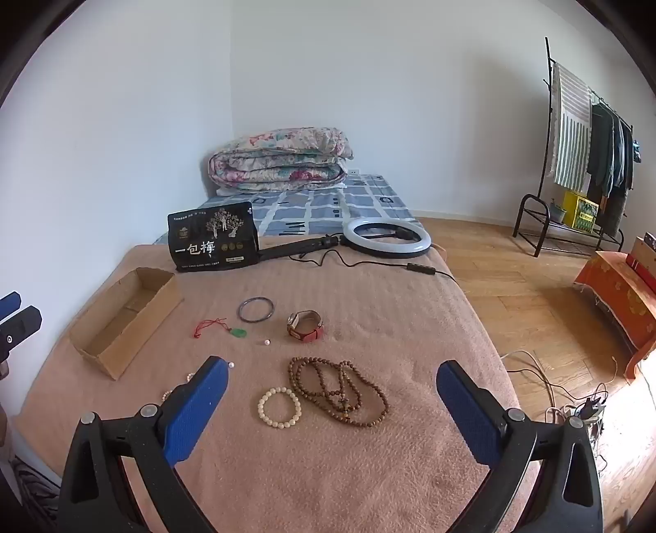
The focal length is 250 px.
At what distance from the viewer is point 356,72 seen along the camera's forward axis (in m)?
1.203

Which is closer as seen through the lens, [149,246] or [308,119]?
[149,246]

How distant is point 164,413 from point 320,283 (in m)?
0.472

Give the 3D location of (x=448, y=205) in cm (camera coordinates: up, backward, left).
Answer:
(60.8, -172.2, -90.6)

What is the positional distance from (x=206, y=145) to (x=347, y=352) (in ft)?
4.424

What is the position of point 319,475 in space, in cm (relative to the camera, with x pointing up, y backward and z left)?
(-21.7, -22.6, 1.3)

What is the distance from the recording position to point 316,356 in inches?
14.61

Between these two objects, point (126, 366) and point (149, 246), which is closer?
point (126, 366)

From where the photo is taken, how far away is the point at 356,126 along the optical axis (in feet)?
4.695

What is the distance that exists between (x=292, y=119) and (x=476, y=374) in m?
1.707

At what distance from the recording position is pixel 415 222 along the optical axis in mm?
842

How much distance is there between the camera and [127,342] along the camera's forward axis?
326 mm

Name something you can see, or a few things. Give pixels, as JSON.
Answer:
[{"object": "cream bead bracelet", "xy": [279, 408]}, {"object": "brown bead necklace", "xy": [340, 389]}]

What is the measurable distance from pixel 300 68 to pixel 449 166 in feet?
4.080

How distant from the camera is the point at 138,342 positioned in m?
0.357

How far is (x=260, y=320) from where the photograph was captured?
43.9 centimetres

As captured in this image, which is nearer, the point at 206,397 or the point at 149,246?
the point at 206,397

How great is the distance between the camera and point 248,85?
48.84 inches
